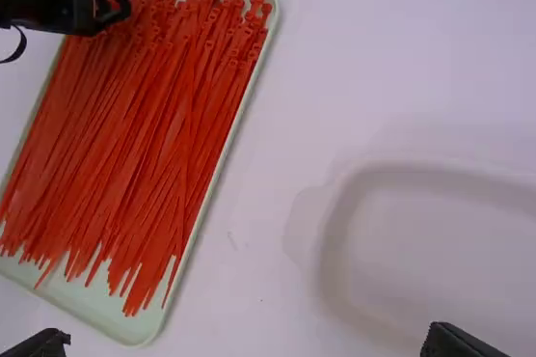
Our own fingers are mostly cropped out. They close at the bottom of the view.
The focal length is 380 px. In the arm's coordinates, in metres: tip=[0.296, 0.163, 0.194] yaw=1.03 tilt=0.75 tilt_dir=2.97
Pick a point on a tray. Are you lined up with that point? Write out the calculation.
Tray: at (136, 332)
Going straight down, the gripper lands at: (338, 314)
Error right in the image ≈ -0.190 m
Error up in the image ≈ -0.018 m
Image right, in the arm's axes = (cos(yaw), sin(yaw)) = (cos(1.03), sin(1.03)) = (0.515, 0.857)
Image up, in the arm's axes = (-sin(yaw), cos(yaw)) = (-0.857, 0.515)
Move = error right * image right + error up * image up = -0.190 * (0.515, 0.857) + (-0.018) * (-0.857, 0.515) = (-0.082, -0.172) m
Target = tip + move = (0.296, 0.163) + (-0.082, -0.172) = (0.214, -0.009) m
Length of the move = sqrt((-0.082)^2 + (-0.172)^2) = 0.191 m
Lined up (within 0.02 m)? 0.191 >= 0.02, so no
